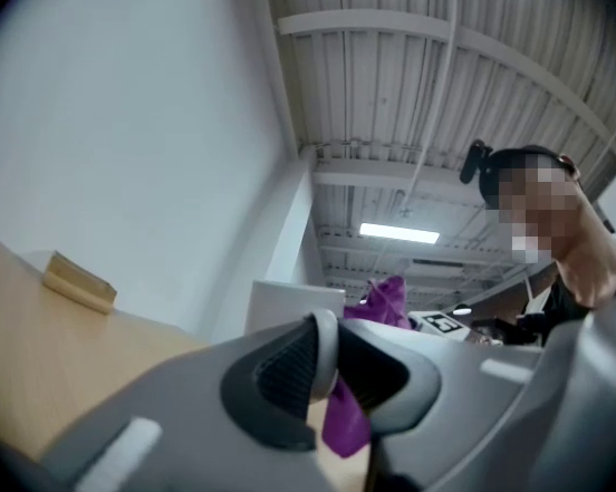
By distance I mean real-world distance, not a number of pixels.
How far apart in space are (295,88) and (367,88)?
27.29 inches

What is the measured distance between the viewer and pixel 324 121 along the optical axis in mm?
1558

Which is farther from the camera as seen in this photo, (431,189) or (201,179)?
(431,189)

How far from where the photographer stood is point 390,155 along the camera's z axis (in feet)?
5.63

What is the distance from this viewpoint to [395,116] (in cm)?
131.1

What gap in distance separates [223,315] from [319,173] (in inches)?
66.65

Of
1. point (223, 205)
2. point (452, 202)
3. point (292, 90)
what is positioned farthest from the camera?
point (452, 202)

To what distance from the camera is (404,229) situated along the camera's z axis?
77.30 inches

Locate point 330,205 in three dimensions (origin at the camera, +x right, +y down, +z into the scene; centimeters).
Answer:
(38.1, -67.2, 272.5)

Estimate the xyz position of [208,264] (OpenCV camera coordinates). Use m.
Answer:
(-0.569, 0.112, 0.885)

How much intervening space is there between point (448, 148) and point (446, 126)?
0.29 m

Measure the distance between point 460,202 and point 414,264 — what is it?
173.3 centimetres

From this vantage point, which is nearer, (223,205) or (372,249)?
(223,205)

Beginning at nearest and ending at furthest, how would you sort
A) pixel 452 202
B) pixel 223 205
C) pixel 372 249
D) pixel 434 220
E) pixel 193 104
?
pixel 193 104, pixel 223 205, pixel 452 202, pixel 434 220, pixel 372 249

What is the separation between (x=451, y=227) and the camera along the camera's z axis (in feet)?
7.78

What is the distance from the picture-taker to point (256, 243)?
1209mm

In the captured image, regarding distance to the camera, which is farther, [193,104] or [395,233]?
[395,233]

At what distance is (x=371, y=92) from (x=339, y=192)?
55.85 inches

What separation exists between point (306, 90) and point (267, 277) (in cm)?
178.7

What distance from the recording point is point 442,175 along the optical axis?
156.4 centimetres

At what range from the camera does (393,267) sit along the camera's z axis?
12.856 ft

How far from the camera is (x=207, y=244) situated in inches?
34.04

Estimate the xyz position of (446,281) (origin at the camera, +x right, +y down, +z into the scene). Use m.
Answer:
(3.586, 0.978, 3.540)
